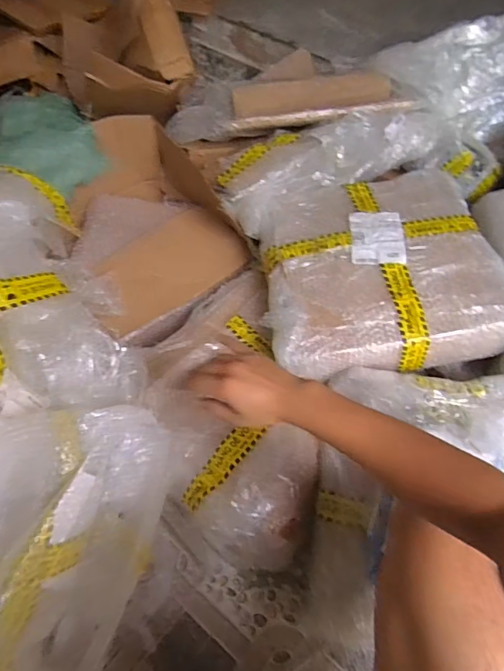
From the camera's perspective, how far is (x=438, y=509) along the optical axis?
0.398 meters

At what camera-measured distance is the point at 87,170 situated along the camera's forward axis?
1.018 meters

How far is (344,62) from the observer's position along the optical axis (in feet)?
3.798

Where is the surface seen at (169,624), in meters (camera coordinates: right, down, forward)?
(-0.127, 0.445, 0.719)

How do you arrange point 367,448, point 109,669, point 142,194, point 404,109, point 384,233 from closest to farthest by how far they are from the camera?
1. point 367,448
2. point 109,669
3. point 384,233
4. point 404,109
5. point 142,194

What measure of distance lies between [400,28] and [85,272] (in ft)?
4.116

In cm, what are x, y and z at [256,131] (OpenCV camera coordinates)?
(1.1, -46.4, 105.5)

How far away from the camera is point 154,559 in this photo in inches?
30.08

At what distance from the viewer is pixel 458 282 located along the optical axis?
789 millimetres

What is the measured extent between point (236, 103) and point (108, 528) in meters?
0.922

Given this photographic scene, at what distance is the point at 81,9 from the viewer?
1.601 metres

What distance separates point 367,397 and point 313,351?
0.115 meters

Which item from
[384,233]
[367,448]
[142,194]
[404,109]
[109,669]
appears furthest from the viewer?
[142,194]

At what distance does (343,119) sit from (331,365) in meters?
0.579

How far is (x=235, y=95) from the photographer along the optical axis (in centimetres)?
106.7

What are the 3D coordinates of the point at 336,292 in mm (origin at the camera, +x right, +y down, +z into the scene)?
(148, -75, 814)

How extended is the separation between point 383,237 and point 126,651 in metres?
0.794

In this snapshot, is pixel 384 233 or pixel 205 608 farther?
pixel 384 233

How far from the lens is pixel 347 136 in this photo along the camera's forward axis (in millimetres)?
944

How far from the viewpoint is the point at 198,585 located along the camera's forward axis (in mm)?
757

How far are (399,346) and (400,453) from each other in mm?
368

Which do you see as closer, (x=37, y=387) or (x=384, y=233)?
(x=37, y=387)

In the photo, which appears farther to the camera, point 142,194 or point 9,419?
point 142,194
